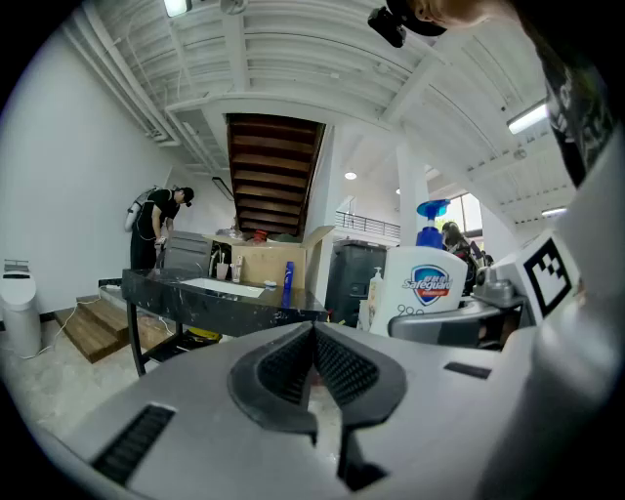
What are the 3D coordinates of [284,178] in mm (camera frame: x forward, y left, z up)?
(2272, 463, 1185)

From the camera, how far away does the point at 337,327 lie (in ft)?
0.323

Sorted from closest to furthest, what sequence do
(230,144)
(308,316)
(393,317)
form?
1. (393,317)
2. (308,316)
3. (230,144)

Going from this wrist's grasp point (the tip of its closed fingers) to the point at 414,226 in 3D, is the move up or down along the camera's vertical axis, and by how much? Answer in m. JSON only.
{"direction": "up", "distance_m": 0.289}

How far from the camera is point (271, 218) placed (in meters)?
2.939

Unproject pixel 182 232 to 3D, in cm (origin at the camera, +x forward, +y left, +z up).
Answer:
(111.7, 122.7, 16.0)

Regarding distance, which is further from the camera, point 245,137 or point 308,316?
point 245,137

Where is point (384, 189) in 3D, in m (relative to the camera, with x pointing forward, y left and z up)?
(3.393, -1.819, 1.530)

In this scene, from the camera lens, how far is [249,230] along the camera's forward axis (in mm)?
3194

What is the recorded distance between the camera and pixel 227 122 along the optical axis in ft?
4.730

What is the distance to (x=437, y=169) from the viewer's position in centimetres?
152.9

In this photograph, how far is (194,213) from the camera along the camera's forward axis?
3.039m

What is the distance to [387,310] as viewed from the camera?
134mm

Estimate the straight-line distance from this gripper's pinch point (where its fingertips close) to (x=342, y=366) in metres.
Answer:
0.042

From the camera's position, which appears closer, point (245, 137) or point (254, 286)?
point (254, 286)

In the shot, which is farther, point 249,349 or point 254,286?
point 254,286

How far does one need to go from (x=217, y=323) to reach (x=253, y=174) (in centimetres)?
237.2

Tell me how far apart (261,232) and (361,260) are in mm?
1041

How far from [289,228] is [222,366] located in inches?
126.96

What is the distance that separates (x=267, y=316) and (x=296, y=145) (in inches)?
86.97

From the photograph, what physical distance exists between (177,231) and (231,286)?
3.273ft

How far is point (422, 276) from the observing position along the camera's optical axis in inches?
4.83

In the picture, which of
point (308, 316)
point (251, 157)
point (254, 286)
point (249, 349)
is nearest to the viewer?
point (249, 349)

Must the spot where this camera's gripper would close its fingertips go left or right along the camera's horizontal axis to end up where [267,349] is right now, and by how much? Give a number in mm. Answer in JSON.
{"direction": "left", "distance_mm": 32}

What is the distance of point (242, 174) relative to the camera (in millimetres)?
2151

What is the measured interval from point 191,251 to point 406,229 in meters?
2.105

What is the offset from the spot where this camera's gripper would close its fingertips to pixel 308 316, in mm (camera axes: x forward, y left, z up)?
(429, 26, -205)
